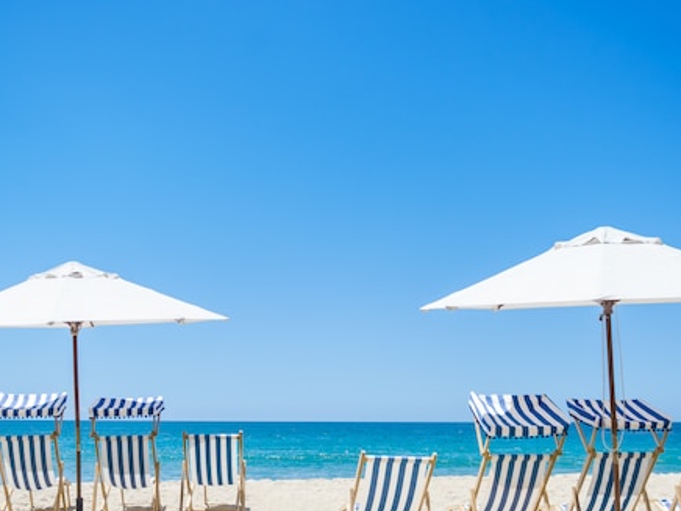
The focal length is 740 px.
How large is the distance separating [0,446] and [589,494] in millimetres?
4750

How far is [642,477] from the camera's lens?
5.00 m

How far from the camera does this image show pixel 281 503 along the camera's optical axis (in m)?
7.50

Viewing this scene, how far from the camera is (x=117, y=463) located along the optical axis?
628 cm

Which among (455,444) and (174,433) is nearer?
(455,444)

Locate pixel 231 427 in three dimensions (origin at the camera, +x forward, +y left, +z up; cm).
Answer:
(5705, 842, -1335)

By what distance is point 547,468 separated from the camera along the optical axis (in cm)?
496

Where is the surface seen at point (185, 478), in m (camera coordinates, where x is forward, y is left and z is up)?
(6.83, 1.44, -2.08)

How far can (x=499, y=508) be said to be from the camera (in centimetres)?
506

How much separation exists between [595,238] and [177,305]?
3160mm

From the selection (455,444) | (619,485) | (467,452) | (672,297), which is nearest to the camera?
(672,297)

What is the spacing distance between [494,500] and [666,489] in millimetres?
5147

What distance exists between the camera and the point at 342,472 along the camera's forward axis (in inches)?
670

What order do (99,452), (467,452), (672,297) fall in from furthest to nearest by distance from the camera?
(467,452)
(99,452)
(672,297)

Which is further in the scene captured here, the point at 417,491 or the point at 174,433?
the point at 174,433

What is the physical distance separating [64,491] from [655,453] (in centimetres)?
517

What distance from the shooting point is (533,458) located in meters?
4.99

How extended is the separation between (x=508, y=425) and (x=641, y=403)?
1248 mm

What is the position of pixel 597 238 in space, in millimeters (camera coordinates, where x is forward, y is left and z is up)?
(4620, -1615, 106)

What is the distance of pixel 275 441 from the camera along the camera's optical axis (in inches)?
1424

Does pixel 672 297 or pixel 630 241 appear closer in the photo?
pixel 672 297

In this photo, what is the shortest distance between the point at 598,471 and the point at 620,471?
0.48 feet

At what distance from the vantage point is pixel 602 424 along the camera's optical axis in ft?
16.7
